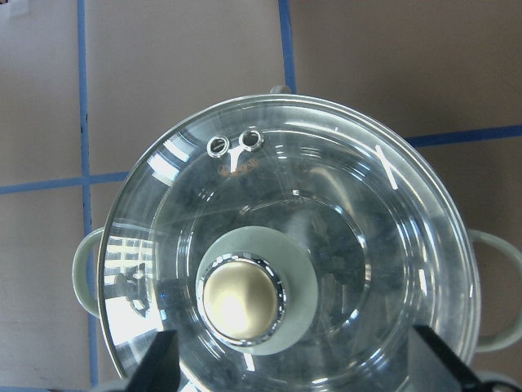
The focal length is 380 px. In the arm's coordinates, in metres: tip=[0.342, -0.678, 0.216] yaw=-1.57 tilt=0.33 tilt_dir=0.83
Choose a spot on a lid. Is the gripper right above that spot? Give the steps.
Lid: at (240, 255)
Where the gripper would land: (304, 317)
Gap right in the picture ~ -0.026 m
Gap up in the picture ~ 0.033 m
Picture right, in the arm's axes = (cos(yaw), sin(yaw)) = (cos(-1.57), sin(-1.57)) = (0.001, -1.000)
Picture up, in the arm's axes = (-sin(yaw), cos(yaw)) = (1.000, 0.001)
Move = gap right * picture right + gap up * picture up = -0.026 * (0.001, -1.000) + 0.033 * (1.000, 0.001) = (0.033, 0.026) m
Goal = tip + move = (0.342, -0.678) + (0.033, 0.026) = (0.375, -0.652) m
Length of the move = sqrt(0.033**2 + 0.026**2) = 0.042 m
Lined up (within 0.02 m)? 0.042 >= 0.02, so no
